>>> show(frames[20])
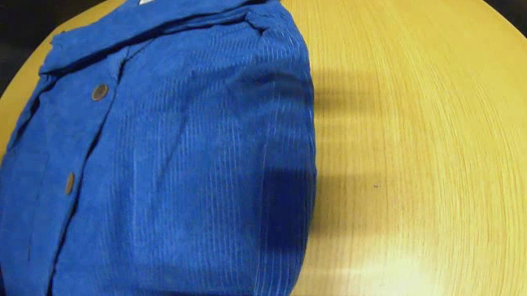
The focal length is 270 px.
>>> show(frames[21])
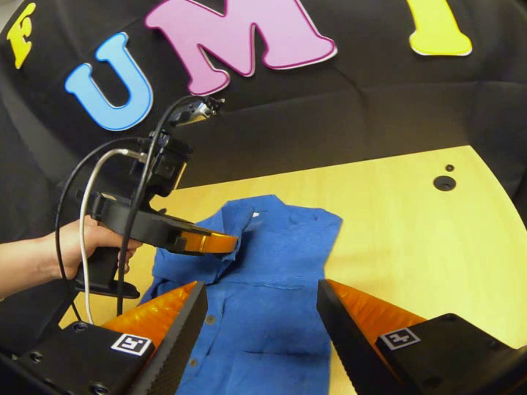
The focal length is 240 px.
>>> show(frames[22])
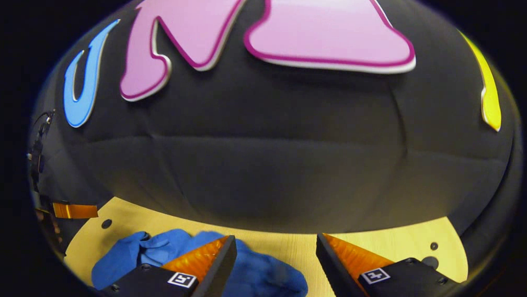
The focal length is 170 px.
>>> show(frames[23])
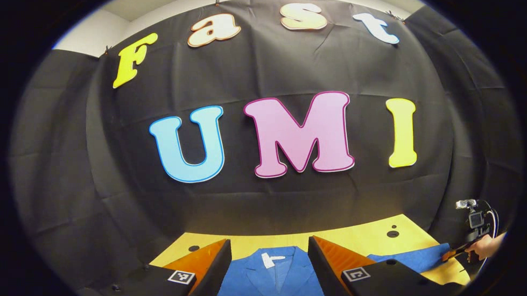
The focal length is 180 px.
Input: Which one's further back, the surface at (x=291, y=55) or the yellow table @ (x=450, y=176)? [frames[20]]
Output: The surface at (x=291, y=55).
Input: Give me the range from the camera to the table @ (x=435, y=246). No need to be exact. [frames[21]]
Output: About 32 cm.
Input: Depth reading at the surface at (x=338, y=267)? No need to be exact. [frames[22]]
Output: About 7 cm.
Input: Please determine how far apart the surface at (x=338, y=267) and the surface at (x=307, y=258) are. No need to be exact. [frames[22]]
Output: About 21 cm.
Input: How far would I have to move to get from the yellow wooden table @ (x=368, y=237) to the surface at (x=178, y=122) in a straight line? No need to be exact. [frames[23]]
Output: About 96 cm.
